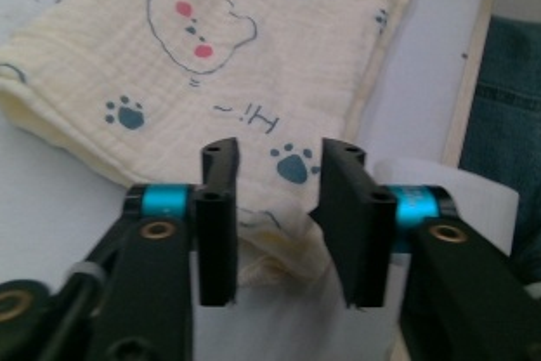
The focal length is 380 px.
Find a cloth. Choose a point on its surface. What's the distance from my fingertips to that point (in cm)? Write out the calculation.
Where the fingertips would meet: pixel (275, 177), depth ≈ 11.4 cm
Cloth: pixel (210, 44), depth ≈ 17.8 cm
Ahead = object depth - fingertip depth = 17.8 - 11.4 = 6.4 cm
Right of the fingertips ≈ -2.5 cm
Down from the fingertips ≈ -5.9 cm
Distance = √(ahead² + right² + down²) = √(6.4² + (-2.5)² + (-5.9)²) = 9.1 cm
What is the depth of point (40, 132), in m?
0.14
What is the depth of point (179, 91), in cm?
15.9
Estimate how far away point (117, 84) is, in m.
0.15
